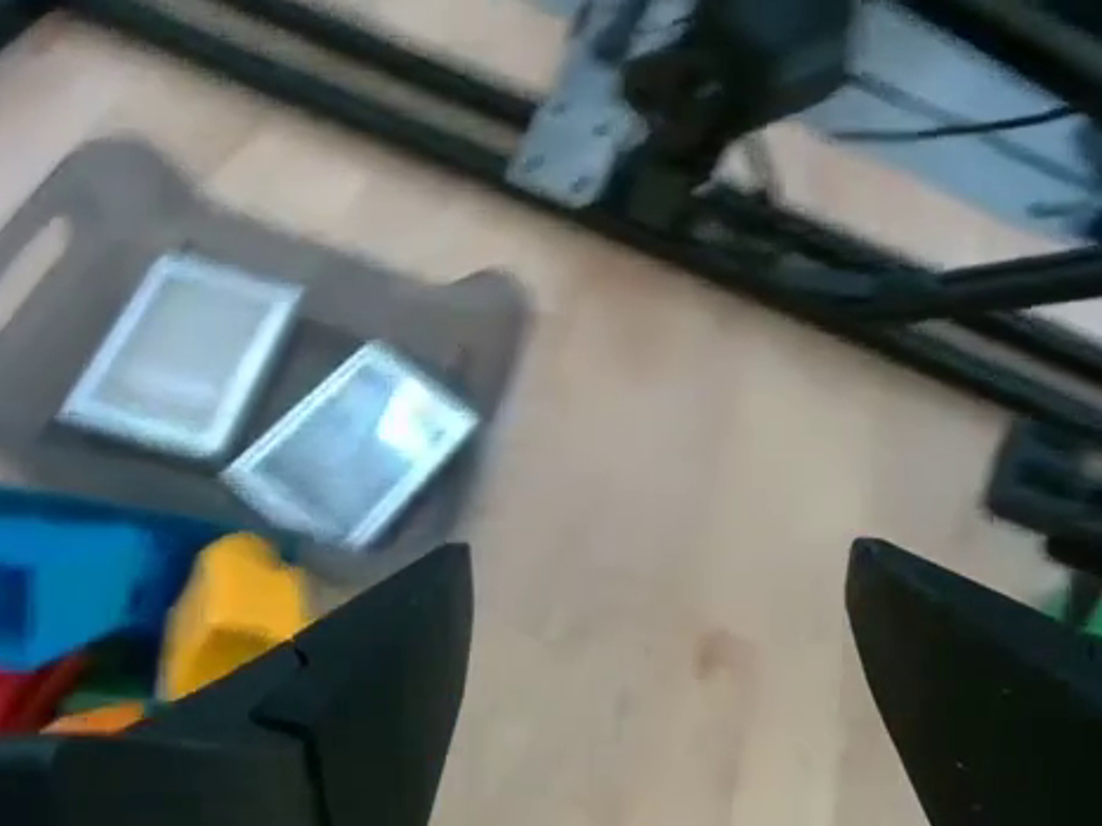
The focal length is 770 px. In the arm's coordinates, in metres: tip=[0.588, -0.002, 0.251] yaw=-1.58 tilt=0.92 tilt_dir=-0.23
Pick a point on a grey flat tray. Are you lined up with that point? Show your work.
Grey flat tray: pixel (109, 215)
Where the gripper would land if lowered vertically: (443, 776)
Error right in the picture ≈ -0.172 m
Error up in the picture ≈ 0.210 m
Picture right, in the arm's axes = (cos(yaw), sin(yaw)) = (cos(-1.58), sin(-1.58)) = (-0.009, -1.000)
Picture up, in the arm's axes = (-sin(yaw), cos(yaw)) = (1.000, -0.009)
Move = error right * picture right + error up * picture up = -0.172 * (-0.009, -1.000) + 0.210 * (1.000, -0.009) = (0.212, 0.170) m
Goal = tip + move = (0.588, -0.002) + (0.212, 0.170) = (0.800, 0.168) m
Distance to move = sqrt(0.212^2 + 0.170^2) = 0.272 m
Lined up (within 0.02 m)? 0.272 >= 0.02, so no
